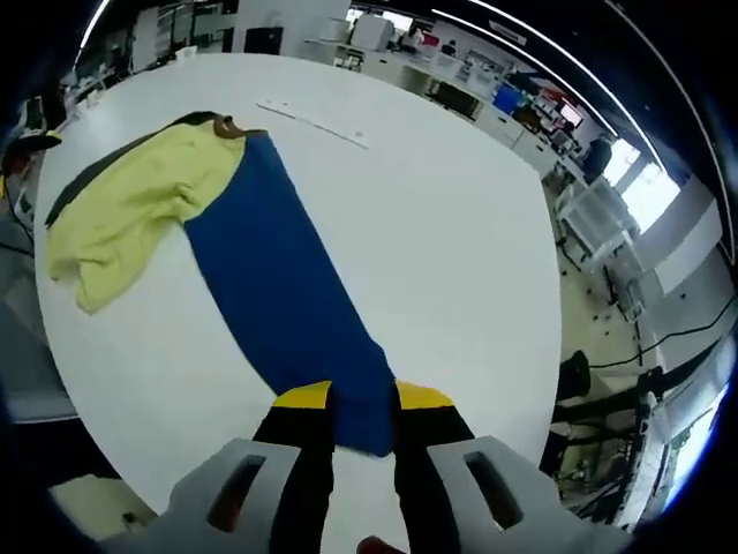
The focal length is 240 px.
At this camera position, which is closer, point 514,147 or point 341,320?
point 341,320

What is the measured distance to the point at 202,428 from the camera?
13.6 cm

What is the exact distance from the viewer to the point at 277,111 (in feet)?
1.332

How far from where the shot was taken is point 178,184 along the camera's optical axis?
0.745 feet

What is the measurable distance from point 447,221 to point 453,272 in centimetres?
9.3

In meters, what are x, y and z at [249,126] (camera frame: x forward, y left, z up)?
(0.357, 0.213, 0.282)

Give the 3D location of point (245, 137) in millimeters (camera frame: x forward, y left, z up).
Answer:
(306, 186, 219)

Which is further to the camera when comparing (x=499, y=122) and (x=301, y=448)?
(x=499, y=122)

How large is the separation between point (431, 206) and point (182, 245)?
0.336 metres

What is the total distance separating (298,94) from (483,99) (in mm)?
1846

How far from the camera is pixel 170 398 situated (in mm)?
138

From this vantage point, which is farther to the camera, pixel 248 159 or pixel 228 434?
pixel 248 159

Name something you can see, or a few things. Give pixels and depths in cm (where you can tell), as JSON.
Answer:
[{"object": "yellow garment", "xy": [134, 195]}, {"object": "blue cloth", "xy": [276, 277], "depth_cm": 22.2}]

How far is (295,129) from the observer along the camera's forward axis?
376 mm

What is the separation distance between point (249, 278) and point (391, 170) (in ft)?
0.919

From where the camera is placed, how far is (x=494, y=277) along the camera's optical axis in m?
0.304

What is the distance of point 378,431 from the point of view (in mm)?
172

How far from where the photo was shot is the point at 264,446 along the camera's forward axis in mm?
59
